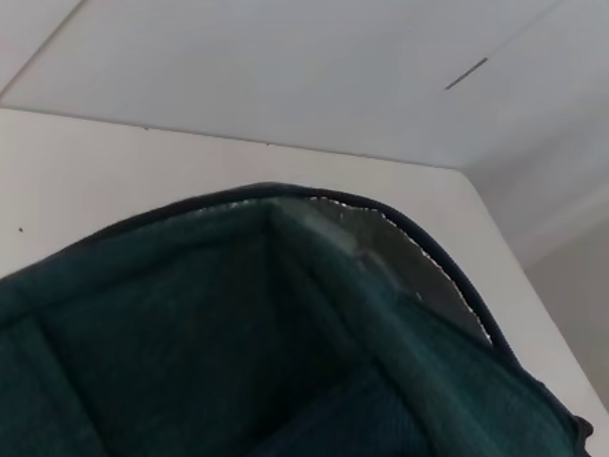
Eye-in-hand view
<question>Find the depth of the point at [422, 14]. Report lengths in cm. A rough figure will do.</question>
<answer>58 centimetres</answer>
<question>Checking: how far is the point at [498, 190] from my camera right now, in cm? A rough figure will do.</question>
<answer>112 centimetres</answer>
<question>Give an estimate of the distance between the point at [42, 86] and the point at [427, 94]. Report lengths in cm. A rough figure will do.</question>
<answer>35 centimetres</answer>
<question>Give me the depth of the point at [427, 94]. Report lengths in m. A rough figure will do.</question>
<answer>0.71 metres</answer>
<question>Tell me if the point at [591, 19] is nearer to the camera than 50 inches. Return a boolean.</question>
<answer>true</answer>
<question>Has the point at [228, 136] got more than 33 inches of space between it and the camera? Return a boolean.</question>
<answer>false</answer>
